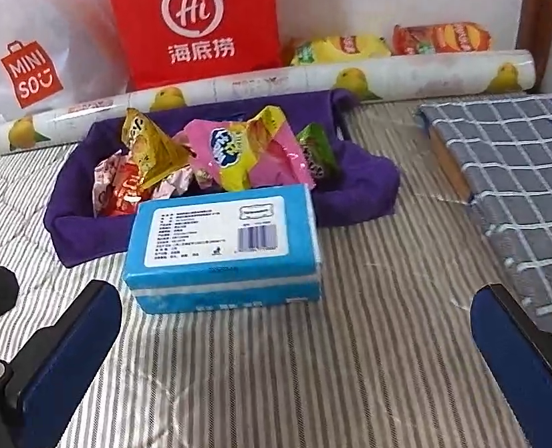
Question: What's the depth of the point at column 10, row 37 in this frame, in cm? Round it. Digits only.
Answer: 45

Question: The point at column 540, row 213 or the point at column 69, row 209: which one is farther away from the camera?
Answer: point at column 69, row 209

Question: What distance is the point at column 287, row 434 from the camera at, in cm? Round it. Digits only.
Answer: 27

